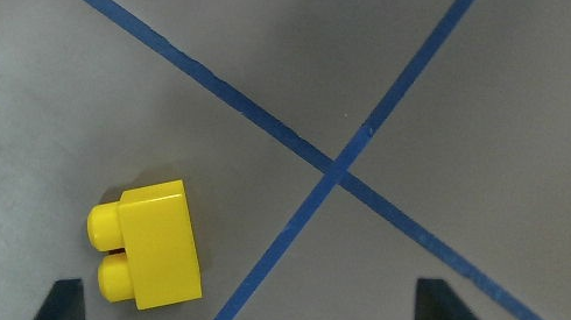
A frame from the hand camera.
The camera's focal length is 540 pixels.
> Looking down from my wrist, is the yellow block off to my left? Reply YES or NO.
YES
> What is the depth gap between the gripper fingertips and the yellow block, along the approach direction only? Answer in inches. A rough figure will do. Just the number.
5
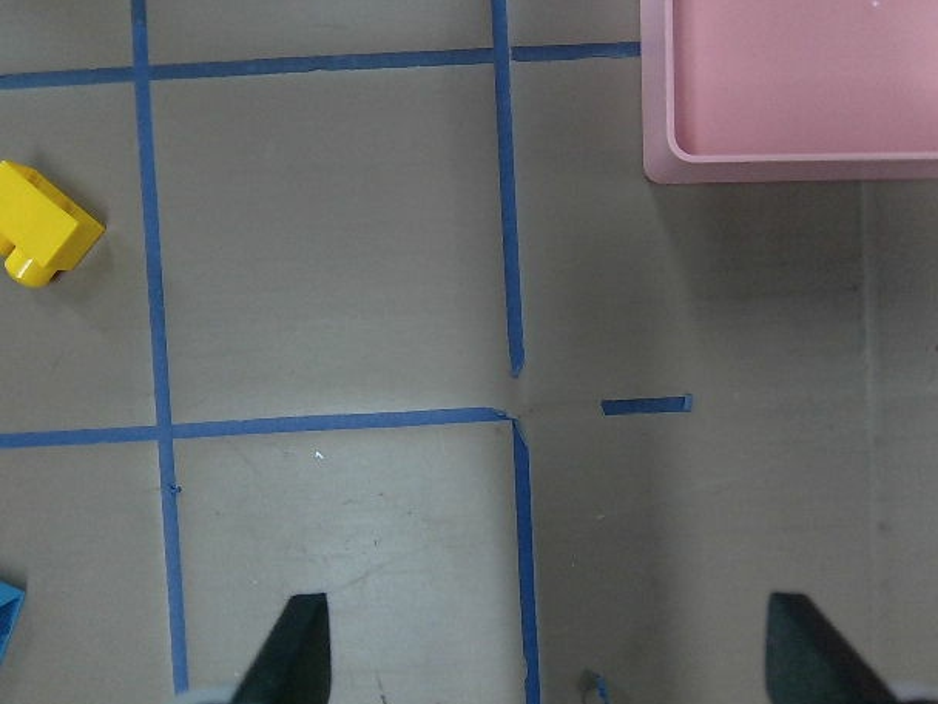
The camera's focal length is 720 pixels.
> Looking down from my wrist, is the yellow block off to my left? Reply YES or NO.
YES
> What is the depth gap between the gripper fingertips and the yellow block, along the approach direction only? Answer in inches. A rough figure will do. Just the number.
12
